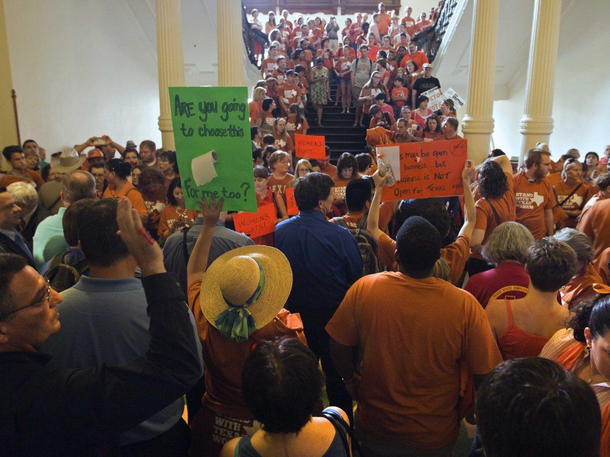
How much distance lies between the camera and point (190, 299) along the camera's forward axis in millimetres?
2188

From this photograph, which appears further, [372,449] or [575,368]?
[372,449]

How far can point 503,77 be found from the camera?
1756 centimetres

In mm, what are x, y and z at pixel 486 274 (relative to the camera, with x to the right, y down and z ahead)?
(1059, 272, 2680)

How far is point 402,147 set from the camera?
3.62 meters

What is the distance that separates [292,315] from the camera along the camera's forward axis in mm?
2131

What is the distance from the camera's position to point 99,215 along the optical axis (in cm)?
171

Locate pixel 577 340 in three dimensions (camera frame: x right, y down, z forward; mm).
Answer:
(1070, 441, 1794)

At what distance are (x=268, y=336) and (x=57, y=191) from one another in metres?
3.78

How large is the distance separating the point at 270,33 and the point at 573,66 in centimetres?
927

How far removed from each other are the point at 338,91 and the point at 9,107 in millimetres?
7881

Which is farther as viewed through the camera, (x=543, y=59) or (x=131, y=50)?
(x=131, y=50)

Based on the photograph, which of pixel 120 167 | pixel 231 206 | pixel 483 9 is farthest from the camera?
pixel 483 9

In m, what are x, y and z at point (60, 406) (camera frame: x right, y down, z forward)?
(-0.60, 0.44, 1.12)

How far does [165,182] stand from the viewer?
5.17 m

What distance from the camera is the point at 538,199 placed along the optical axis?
4469 millimetres

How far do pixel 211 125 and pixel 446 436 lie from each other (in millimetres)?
1929

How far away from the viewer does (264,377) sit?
4.90 ft

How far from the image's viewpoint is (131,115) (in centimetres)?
1413

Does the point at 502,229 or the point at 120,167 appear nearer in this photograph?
the point at 502,229

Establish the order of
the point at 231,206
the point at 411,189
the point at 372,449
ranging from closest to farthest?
the point at 372,449 → the point at 231,206 → the point at 411,189

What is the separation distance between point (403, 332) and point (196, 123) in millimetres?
1538

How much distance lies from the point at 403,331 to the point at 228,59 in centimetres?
787
